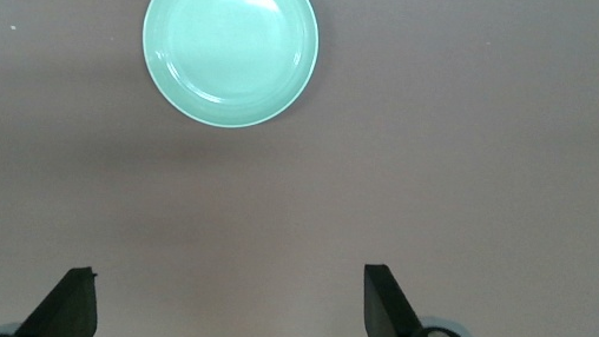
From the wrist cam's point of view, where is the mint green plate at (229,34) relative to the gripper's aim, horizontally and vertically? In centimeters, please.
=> left: 2.1 centimeters, then up: 10.2 centimeters
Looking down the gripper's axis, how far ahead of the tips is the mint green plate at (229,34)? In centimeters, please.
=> ~38.5 centimeters
